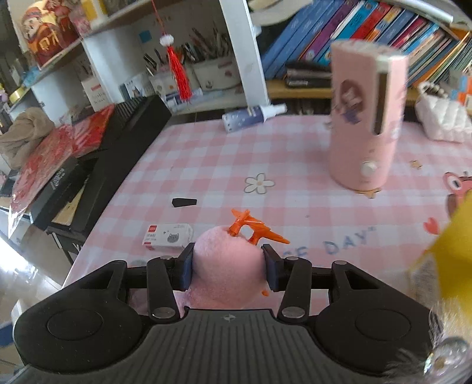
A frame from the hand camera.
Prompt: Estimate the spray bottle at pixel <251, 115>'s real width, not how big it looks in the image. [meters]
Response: 0.033 m.

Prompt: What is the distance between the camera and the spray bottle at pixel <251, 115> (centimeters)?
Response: 36.9 cm.

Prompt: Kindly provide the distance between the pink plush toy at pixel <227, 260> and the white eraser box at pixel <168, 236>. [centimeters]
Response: 15.3 cm.

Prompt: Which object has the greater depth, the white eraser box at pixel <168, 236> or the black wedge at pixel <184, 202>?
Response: The black wedge.

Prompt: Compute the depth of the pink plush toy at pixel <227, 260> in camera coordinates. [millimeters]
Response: 107 mm.

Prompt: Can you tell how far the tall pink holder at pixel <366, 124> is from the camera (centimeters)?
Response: 17.3 cm.

